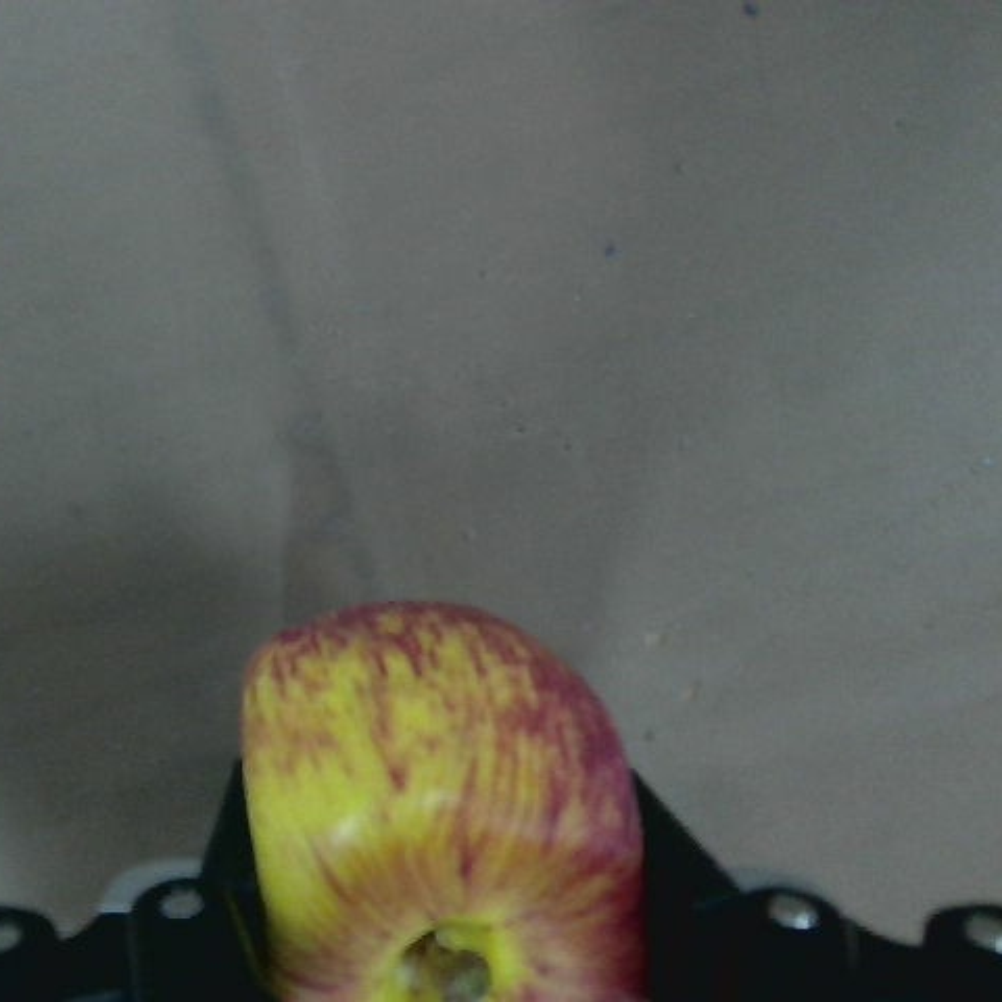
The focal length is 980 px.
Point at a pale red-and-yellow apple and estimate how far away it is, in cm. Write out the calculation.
Location: (443, 808)
Opposite edges: (247, 802), (635, 802)
Span in the image = 635 - 247 = 388 px
Actual span ≈ 4.9 cm
Depth = focal length × actual span / span in the image = 980 × 4.9 / 388 = 12.4 cm
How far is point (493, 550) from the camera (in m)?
0.202
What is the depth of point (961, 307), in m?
0.192
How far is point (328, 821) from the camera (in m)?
0.115
